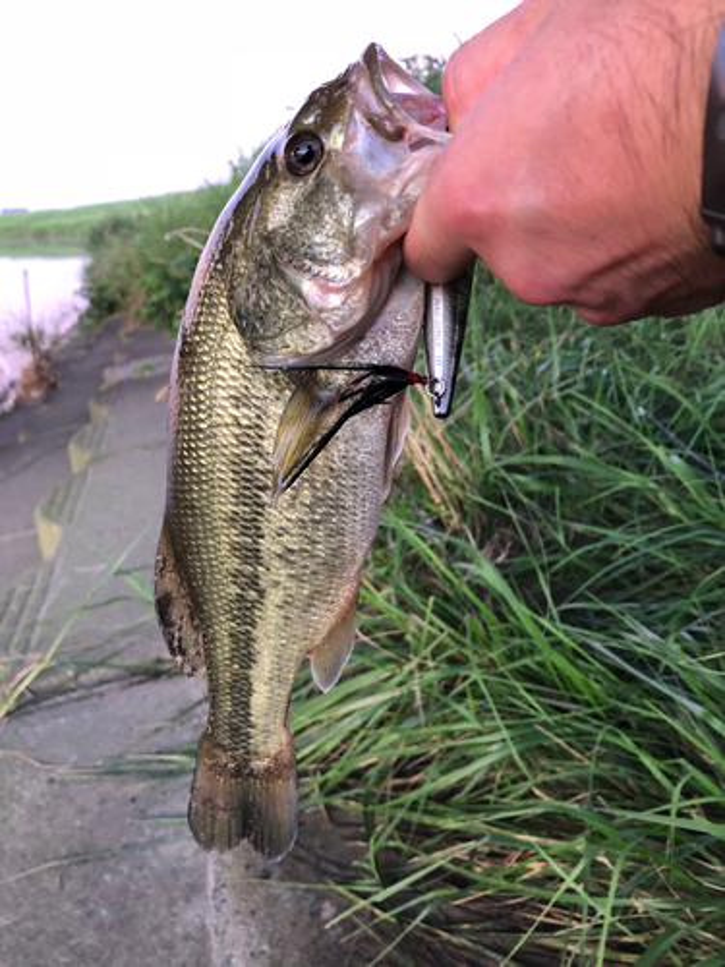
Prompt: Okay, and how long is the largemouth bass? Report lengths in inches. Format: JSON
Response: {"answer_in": 12.4}

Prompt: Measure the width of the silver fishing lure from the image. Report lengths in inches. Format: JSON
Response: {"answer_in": 0.5}

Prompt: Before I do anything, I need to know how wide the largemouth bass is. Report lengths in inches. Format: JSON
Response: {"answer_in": 3.5}

